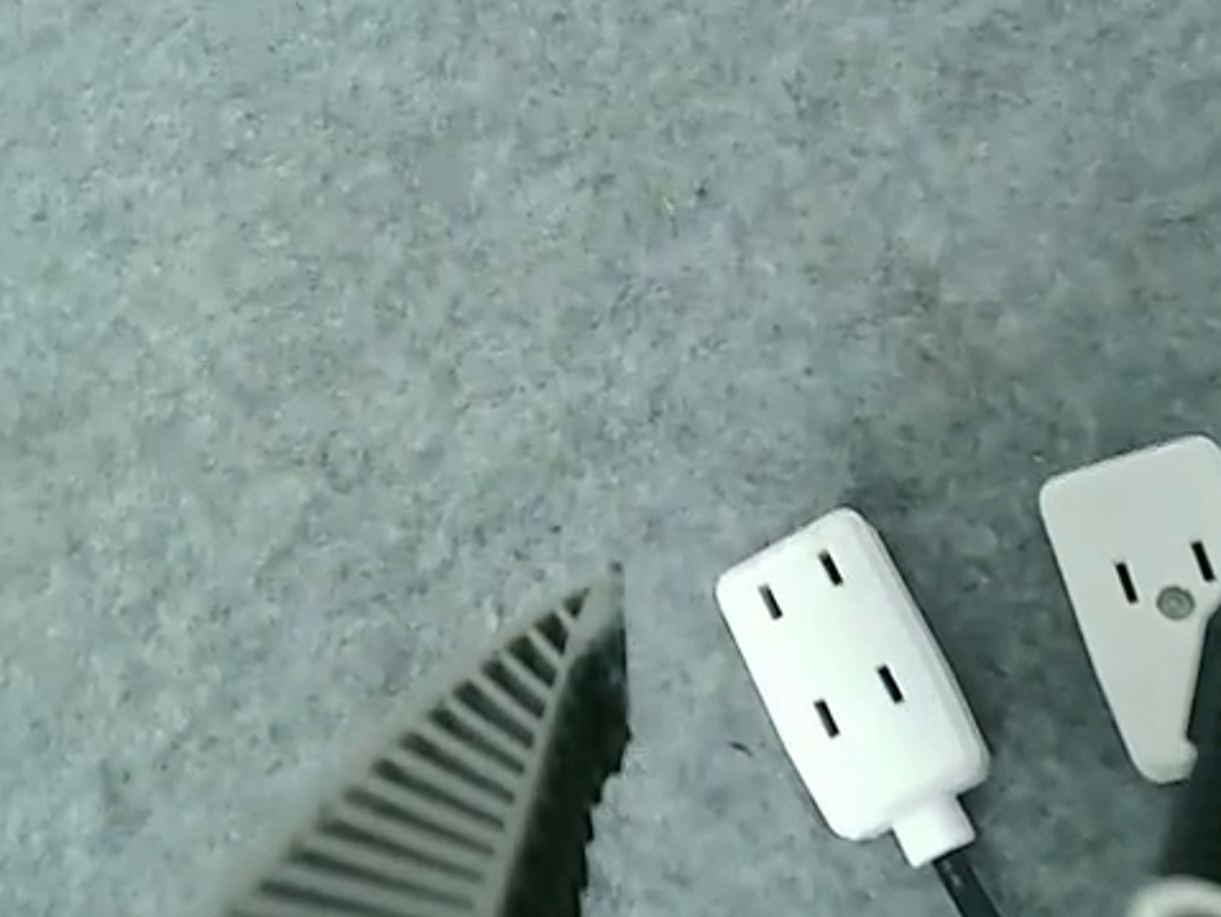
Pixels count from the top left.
At full length, the two-outlet socket at (851, 673) measures close to 0.05 m.
Edge to edge, the two-outlet socket at (851, 673) spans 0.03 m.
The image puts the two-outlet socket at (851, 673) at a depth of 0.18 m.
